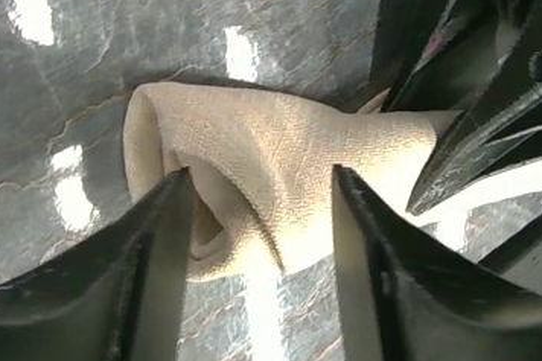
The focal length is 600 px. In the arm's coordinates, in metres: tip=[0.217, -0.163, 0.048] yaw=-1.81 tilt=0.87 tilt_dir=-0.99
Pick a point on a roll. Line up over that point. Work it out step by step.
Roll: at (274, 143)
Where the gripper would land: (222, 164)
Offset right in the image ≈ 0.019 m
Offset up in the image ≈ 0.002 m
Image right, in the arm's axes = (cos(yaw), sin(yaw)) = (cos(-1.81), sin(-1.81)) = (-0.237, -0.972)
Image up, in the arm's axes = (-sin(yaw), cos(yaw)) = (0.972, -0.237)
Move = offset right × image right + offset up × image up = 0.019 × (-0.237, -0.972) + 0.002 × (0.972, -0.237) = (-0.003, -0.019) m
New position = tip + move = (0.217, -0.163) + (-0.003, -0.019) = (0.214, -0.182) m
Length of the move = √((-0.003)² + (-0.019)²) = 0.019 m
Lined up before the move (within 0.02 m)? 0.019 < 0.02, so yes
